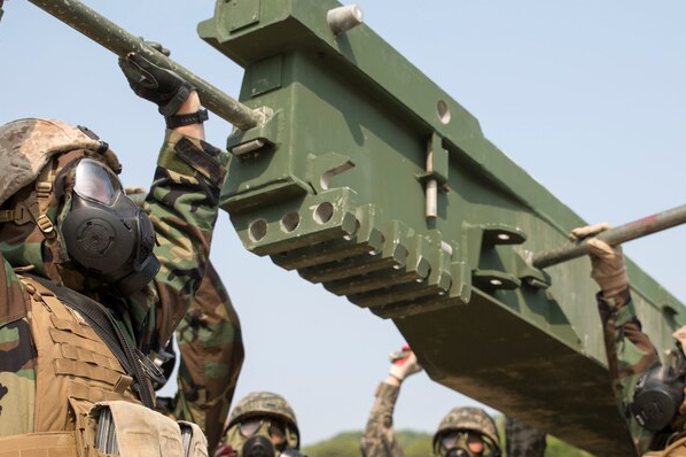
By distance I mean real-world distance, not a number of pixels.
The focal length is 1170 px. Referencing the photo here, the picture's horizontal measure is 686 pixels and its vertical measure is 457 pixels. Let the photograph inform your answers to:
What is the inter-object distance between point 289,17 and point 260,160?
1.62 feet

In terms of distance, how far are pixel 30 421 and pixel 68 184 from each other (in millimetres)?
726

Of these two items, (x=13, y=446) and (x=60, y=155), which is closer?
(x=13, y=446)

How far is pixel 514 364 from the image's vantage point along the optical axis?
18.6 feet

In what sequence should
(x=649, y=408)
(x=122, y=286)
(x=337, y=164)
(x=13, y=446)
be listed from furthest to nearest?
(x=649, y=408) → (x=337, y=164) → (x=122, y=286) → (x=13, y=446)

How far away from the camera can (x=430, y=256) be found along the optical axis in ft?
14.6

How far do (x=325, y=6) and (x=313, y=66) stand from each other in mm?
210

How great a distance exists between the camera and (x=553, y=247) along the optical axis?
555 cm

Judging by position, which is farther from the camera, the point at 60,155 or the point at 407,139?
the point at 407,139

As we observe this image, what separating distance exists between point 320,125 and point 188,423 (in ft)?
4.27

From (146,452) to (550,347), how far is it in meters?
2.91

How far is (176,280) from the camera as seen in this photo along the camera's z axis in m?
3.89

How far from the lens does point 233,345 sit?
17.9 ft

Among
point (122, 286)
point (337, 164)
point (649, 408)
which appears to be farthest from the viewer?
point (649, 408)

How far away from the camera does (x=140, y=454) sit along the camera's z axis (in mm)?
2980

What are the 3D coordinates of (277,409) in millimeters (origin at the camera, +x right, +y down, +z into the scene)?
(-421, 1157, 7512)

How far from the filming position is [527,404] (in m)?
6.32

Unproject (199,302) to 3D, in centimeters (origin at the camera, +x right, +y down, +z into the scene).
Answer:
(-66, 34, 543)

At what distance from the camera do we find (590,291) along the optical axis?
593cm

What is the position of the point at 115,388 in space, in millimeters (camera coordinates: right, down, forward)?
(-613, 433, 3201)

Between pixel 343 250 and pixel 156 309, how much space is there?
2.31 ft

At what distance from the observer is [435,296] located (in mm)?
4615
